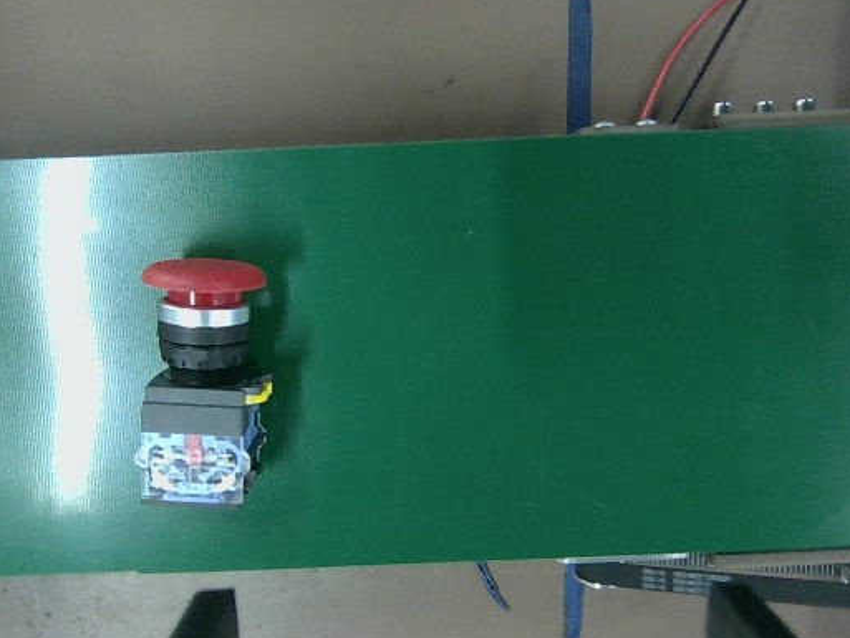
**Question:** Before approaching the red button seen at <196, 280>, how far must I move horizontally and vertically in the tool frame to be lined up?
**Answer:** left by 81 mm, up by 62 mm

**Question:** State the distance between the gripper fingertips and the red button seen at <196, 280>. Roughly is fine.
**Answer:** 139 mm

